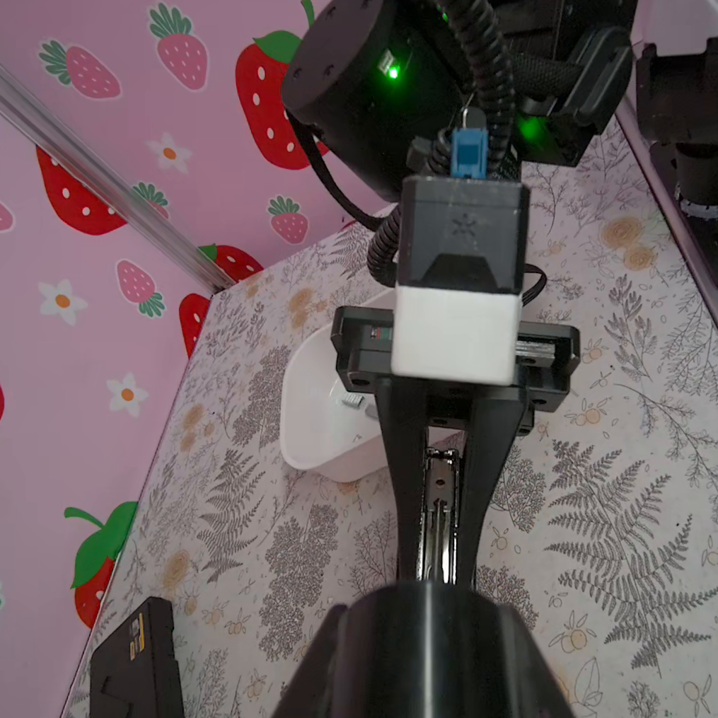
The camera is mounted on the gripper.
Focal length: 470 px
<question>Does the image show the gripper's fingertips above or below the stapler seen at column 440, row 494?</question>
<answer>below</answer>
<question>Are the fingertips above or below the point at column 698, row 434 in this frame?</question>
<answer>below</answer>
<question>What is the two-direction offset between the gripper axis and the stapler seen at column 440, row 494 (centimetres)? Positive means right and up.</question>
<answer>(0.7, -3.9)</answer>
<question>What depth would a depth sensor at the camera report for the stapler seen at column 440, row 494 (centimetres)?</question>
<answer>18.4</answer>
